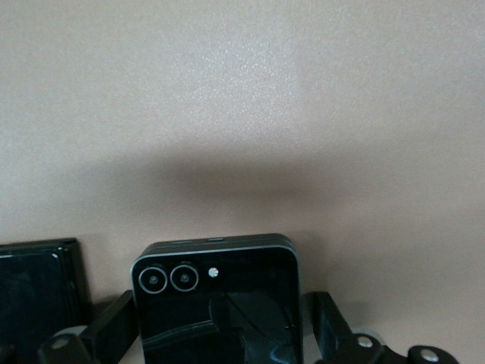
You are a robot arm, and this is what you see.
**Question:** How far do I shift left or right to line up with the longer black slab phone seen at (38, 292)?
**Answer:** left 80 millimetres

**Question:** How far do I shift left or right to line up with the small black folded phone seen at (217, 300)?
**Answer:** left 1 millimetre

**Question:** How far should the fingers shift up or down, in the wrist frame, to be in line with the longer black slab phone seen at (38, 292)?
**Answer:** up 19 millimetres

